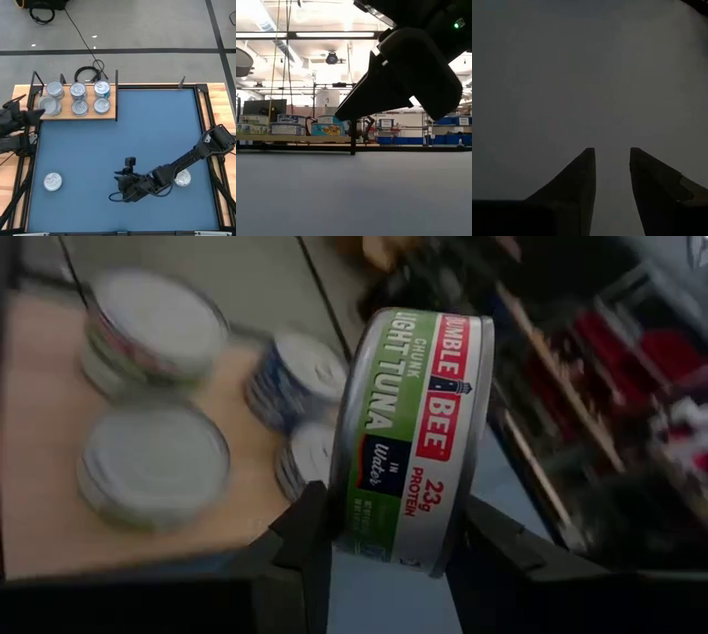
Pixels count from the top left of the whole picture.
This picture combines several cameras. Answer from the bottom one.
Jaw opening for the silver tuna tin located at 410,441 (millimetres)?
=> 33 mm
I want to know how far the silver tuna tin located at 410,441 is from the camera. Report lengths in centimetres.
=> 8.2 cm
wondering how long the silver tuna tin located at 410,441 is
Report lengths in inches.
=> 2.6 in
